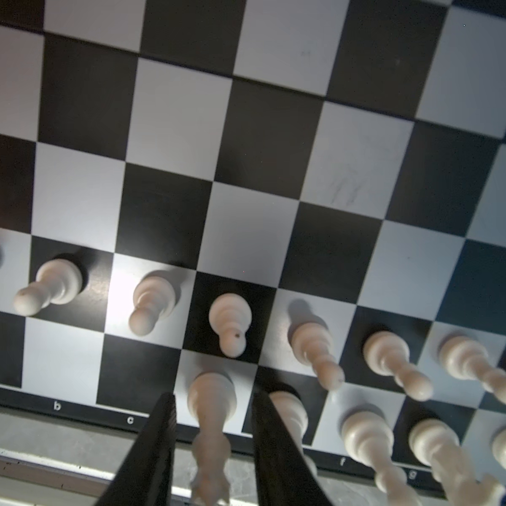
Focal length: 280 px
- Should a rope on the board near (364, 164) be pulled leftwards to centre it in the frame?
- Yes
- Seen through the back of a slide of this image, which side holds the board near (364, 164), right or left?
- Left
